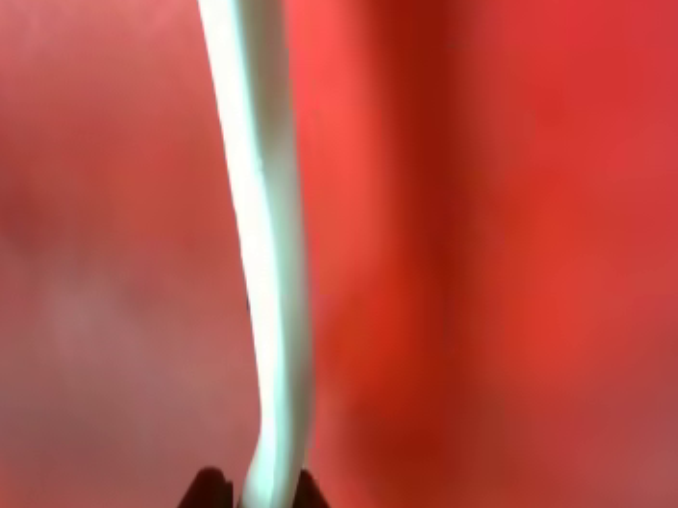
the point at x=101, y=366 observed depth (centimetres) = 12
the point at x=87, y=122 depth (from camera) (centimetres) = 11
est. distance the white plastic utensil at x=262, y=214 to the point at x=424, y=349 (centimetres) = 4
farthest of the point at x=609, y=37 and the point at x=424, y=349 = point at x=424, y=349
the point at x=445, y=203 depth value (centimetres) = 10
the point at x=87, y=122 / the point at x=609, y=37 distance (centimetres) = 8
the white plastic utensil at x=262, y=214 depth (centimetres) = 9
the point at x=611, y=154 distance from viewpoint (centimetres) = 9
